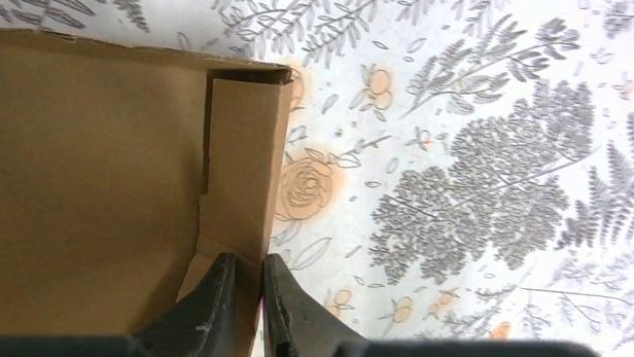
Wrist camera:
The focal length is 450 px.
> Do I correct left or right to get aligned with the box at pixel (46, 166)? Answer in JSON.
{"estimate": "left"}
